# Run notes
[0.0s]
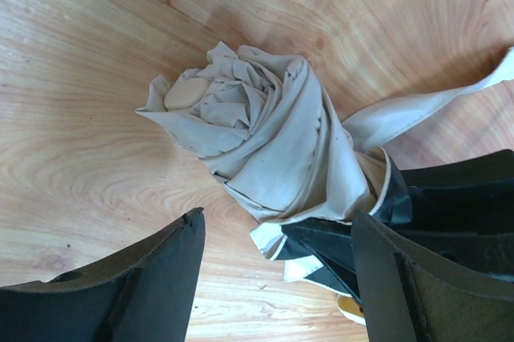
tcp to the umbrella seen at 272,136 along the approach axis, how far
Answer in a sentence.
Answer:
I'd say 16 mm.
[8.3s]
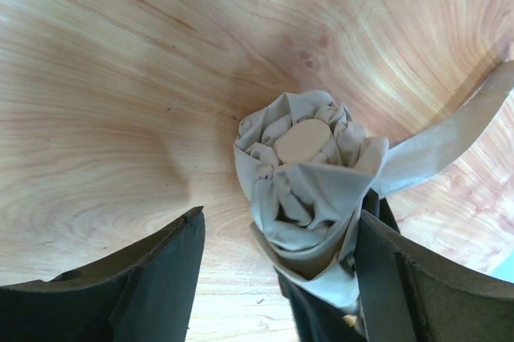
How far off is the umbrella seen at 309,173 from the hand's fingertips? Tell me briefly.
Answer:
42 mm in a straight line.
